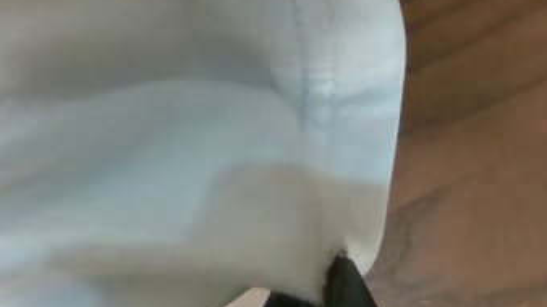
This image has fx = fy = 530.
**I'd like the distance from the camera to the spot at pixel [321, 21]. [millimeters]**
109 millimeters

**What is the distance between the camera and the spot at pixel [258, 0]? [millimeters]**
107 millimeters

**How far is the spot at pixel [471, 31] from me, looking through this camera? [millimeters]**
116 millimeters

**Estimate the camera's range to the spot at pixel [128, 206]. [millimeters]**
114 millimeters

